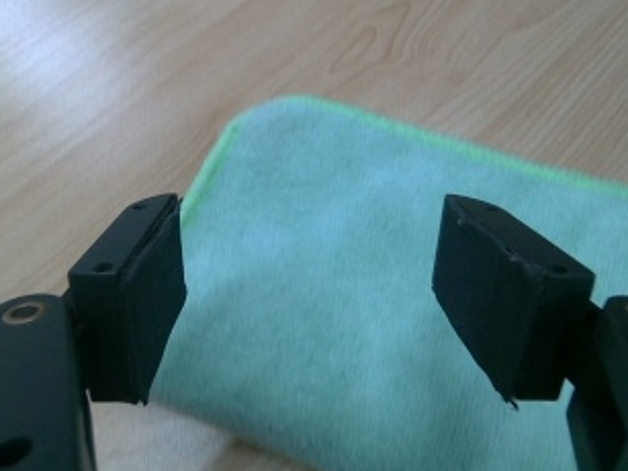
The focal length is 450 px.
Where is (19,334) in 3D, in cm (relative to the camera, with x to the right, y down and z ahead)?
(-4.4, 1.5, 6.3)

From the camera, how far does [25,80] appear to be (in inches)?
7.55

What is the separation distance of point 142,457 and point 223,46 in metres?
0.17

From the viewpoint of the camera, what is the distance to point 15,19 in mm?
211

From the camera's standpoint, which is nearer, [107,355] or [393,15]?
[107,355]

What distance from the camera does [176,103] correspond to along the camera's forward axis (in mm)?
186

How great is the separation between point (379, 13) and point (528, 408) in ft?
0.58

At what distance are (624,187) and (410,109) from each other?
0.08m

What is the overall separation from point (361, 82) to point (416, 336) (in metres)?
0.11

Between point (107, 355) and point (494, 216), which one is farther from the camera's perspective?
point (494, 216)

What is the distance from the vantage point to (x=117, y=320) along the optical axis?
0.07m

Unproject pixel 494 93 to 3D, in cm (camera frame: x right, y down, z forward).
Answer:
(7.5, -6.0, 19.1)

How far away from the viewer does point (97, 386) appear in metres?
0.07

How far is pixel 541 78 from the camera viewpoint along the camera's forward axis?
0.20m

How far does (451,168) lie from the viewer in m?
0.17

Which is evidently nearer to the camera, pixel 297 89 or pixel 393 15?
pixel 297 89

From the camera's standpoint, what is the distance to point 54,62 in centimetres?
19.7

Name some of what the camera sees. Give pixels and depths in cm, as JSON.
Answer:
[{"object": "cloth", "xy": [340, 222], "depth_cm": 16.1}]
